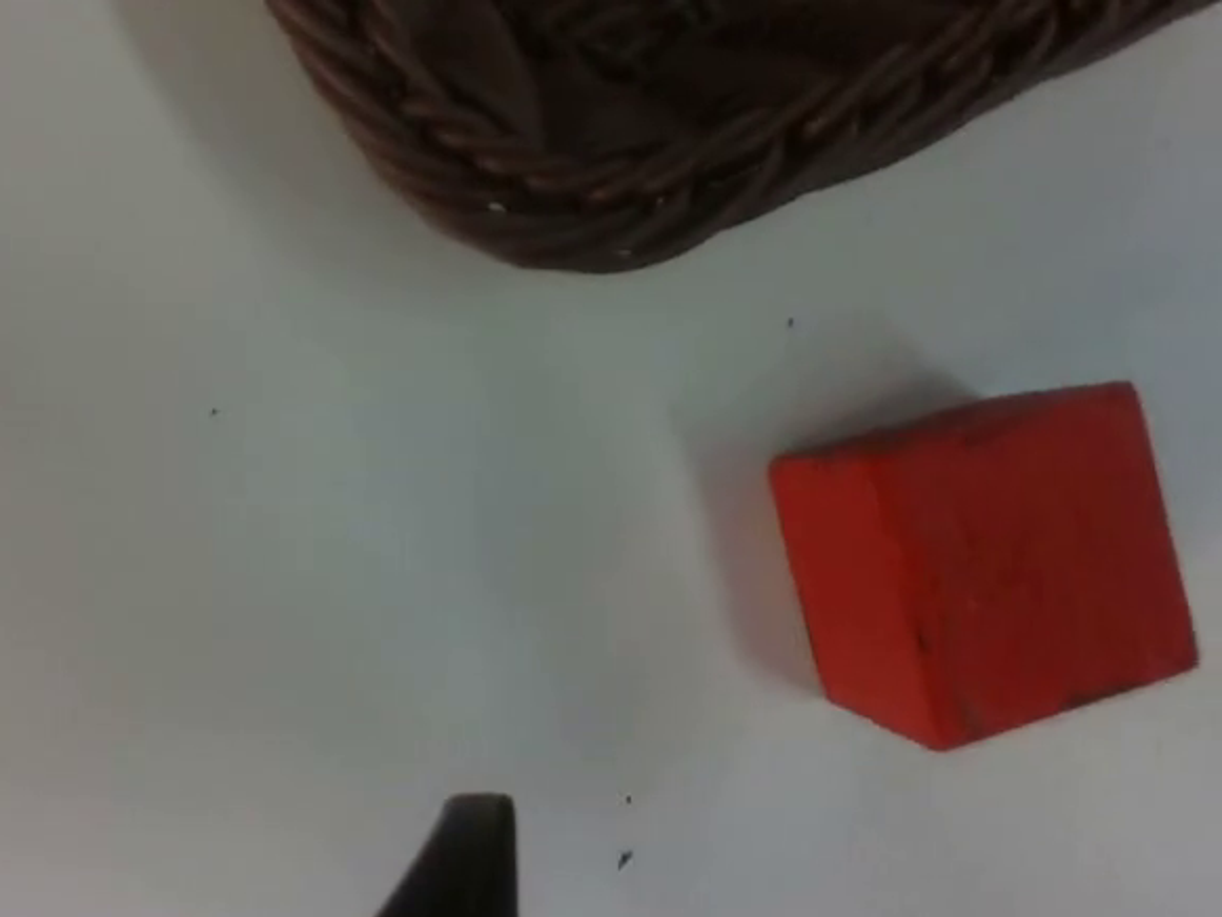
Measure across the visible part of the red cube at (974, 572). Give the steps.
Physical size ~ 6.4 cm
Opposite edges: (806, 616), (1166, 522)
Size in pixels = sqrt((1166 - 806)**2 + (616 - 522)**2) = 372 px
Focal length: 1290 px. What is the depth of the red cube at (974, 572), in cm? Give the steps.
Distance = focal length * physical size / size in pixels = 1290 * 6.4 / 372 = 22.2 cm
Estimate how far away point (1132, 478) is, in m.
0.213
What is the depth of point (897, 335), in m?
0.256
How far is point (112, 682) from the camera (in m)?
0.229
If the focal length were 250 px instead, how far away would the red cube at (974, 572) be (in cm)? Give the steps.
Distance = focal length * physical size / size in pixels = 250 * 6.4 / 372 = 4.3 cm
